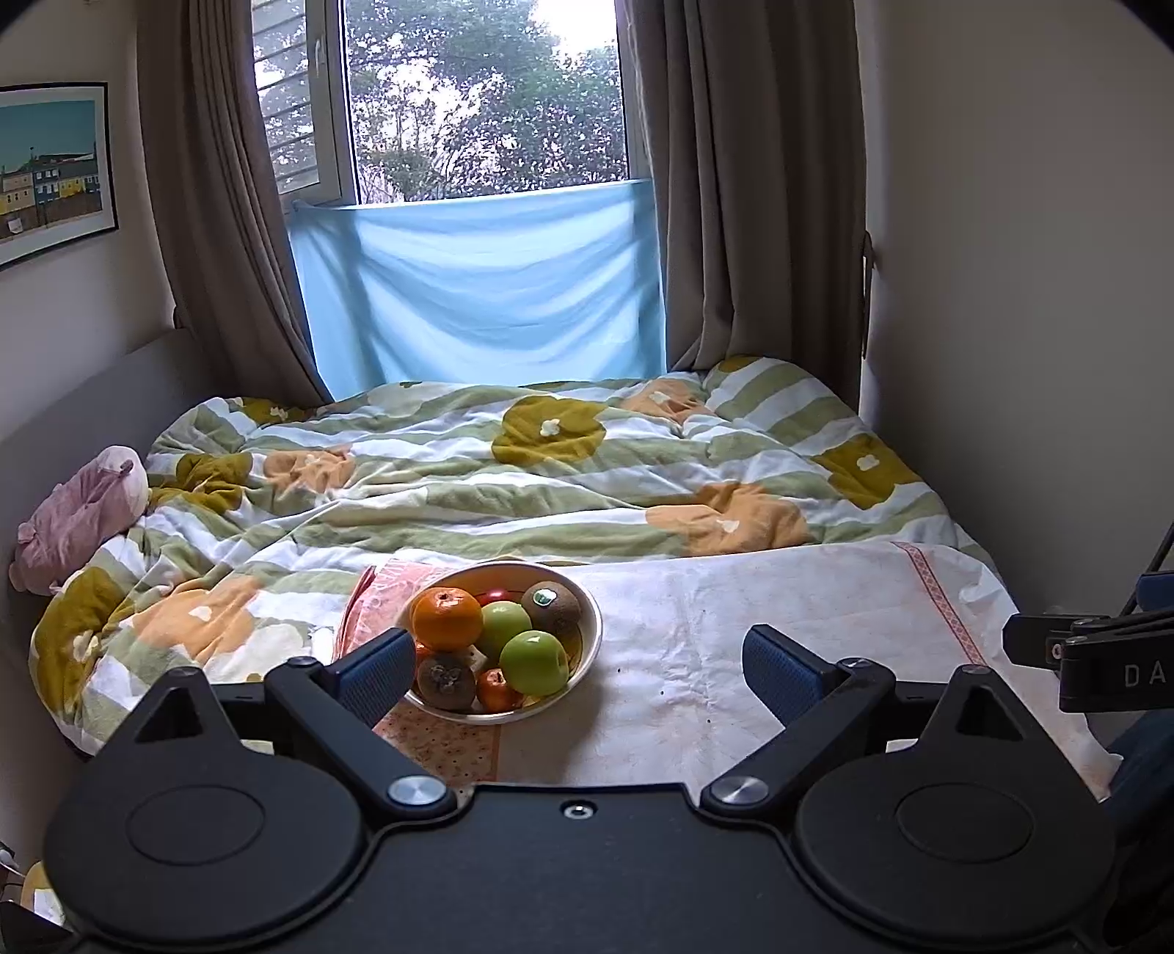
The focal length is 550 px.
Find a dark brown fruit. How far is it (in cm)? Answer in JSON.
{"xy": [552, 607], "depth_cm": 49.1}
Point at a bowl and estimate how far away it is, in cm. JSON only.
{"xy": [499, 574], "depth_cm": 56.1}
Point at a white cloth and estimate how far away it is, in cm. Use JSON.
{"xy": [666, 707], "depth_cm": 43.8}
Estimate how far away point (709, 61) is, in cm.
99.7
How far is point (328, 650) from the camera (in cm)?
72.9
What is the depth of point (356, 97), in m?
1.264
